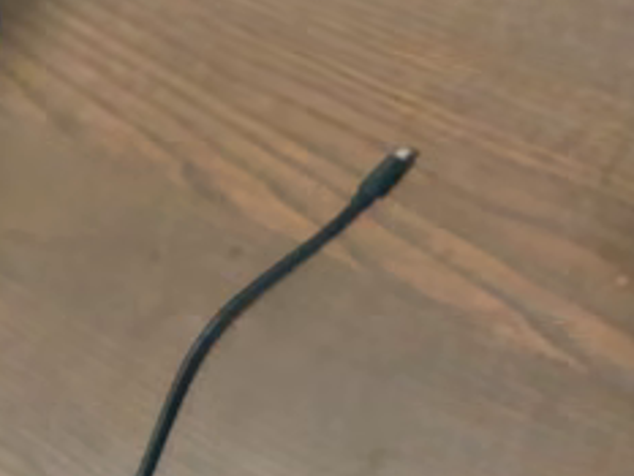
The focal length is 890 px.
<question>i need the depth for the spot at (425,140)
(Unit: centimeters) Number only.</question>
<answer>40.8</answer>
<question>The spot at (417,360) is how far from the camera, in centimeters? Number only.</question>
<answer>36.2</answer>
<question>What's the z-distance of the spot at (564,205) from the camera, in centimeters? Number only.</question>
<answer>37.9</answer>
<question>what's the real distance the spot at (425,140) to the spot at (140,140)
(Unit: centimeters) Number only.</question>
<answer>13.9</answer>
<question>Give the depth of the spot at (434,384) relative to the camera. (Unit: centimeters) Number only.</question>
<answer>35.5</answer>
<question>How far does the spot at (140,140) lie from the point of view of this shot, in centimeters? Number only.</question>
<answer>43.9</answer>
<question>The spot at (578,232) is how far from the camera, in centimeters? Number only.</question>
<answer>37.3</answer>
<question>distance from the spot at (417,360) to the spot at (161,311), in centimeters? Number only.</question>
<answer>11.6</answer>
